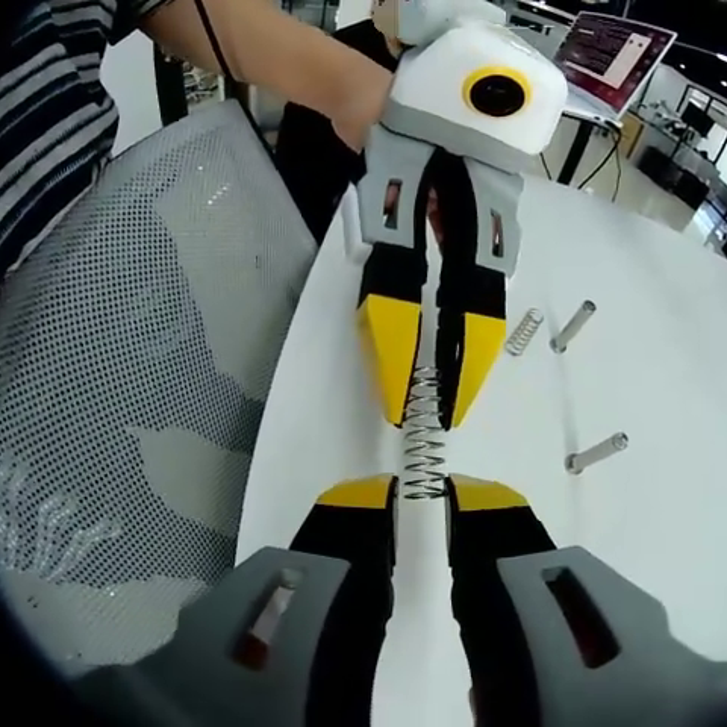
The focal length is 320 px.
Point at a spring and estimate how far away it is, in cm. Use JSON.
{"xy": [424, 420], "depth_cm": 12.6}
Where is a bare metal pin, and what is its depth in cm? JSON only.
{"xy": [617, 443], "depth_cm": 16.3}
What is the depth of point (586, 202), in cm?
51.3
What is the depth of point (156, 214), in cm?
14.2
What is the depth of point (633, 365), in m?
0.288
